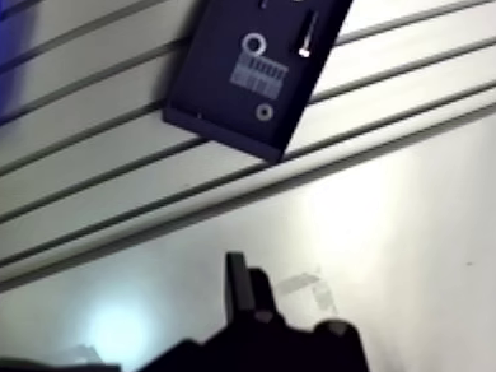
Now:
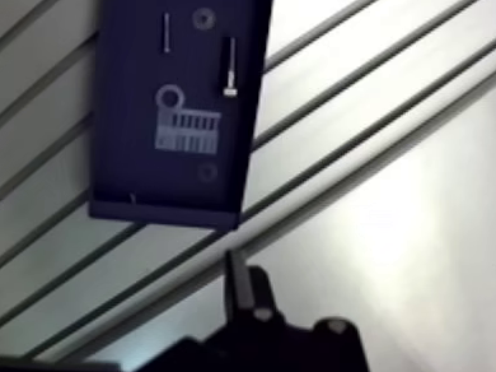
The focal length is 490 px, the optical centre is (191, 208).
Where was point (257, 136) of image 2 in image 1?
[315, 94]
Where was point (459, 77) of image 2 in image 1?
[472, 97]
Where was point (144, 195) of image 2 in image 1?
[209, 116]
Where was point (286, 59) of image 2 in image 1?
[354, 40]
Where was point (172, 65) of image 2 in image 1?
[262, 19]
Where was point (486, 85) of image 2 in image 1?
[490, 110]
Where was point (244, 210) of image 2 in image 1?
[287, 152]
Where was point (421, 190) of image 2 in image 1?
[423, 177]
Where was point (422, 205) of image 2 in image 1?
[421, 190]
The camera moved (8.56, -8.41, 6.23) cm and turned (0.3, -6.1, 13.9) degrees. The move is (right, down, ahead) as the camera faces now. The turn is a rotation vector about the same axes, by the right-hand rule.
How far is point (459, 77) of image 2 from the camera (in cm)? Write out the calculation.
In image 1: (472, 97)
Lens distortion: too large to triangulate
Estimated depth ≈ 38.9 cm
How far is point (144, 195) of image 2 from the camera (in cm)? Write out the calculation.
In image 1: (209, 116)
Lens distortion: small
With the camera's turn undone = (209, 116) rotated by (-0.3, 6.1, -13.9) degrees = (238, 110)
Parallax in x = 238 - 144 = 94 px
Pixels from centre = 238 - 191 = 47 px
Depth = (focal length · move right - pixels from centre · move ahead) / parallax = (490 · 8.56 - 47 · 6.23) / 94 = (4194.4 - 292.81) / 94 = 3901.59 / 94 = 41.5 cm
